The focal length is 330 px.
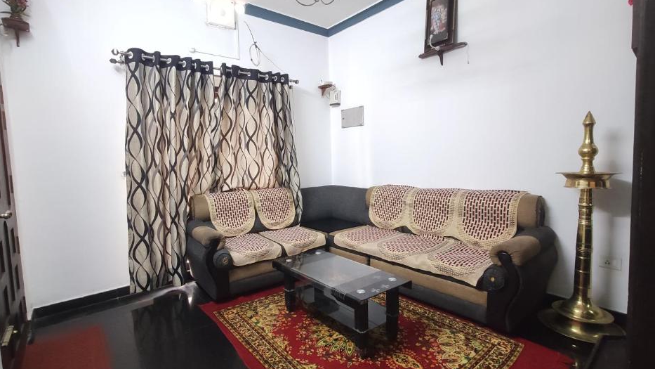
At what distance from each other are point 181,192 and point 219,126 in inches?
29.3

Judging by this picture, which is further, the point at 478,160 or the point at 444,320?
the point at 478,160

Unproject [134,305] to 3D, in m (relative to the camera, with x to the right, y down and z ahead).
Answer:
(-1.60, 1.00, 2.66)

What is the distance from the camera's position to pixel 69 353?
2.00 m

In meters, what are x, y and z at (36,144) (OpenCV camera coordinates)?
(-2.24, -0.31, 2.47)

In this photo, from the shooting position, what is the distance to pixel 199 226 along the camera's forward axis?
114 inches

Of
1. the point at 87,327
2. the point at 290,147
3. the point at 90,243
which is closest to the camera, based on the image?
the point at 87,327

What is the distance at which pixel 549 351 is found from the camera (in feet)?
6.50

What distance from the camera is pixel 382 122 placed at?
3.75 meters

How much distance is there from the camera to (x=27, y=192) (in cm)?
245

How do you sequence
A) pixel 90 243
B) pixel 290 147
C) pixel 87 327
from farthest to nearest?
pixel 290 147
pixel 90 243
pixel 87 327

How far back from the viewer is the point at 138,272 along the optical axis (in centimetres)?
286

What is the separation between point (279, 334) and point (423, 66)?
2.74 meters

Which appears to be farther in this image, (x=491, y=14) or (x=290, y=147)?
(x=290, y=147)

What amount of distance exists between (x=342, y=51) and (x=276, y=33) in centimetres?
86

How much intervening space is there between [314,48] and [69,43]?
2545 mm

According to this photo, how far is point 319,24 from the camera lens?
4123 millimetres

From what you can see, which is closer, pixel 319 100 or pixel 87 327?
pixel 87 327

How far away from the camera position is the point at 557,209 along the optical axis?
2528 millimetres

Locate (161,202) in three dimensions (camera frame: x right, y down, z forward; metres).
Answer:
(-1.52, 0.16, 2.97)

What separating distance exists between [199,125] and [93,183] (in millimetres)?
1038

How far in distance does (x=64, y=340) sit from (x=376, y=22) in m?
3.98

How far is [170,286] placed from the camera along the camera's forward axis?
3015 millimetres
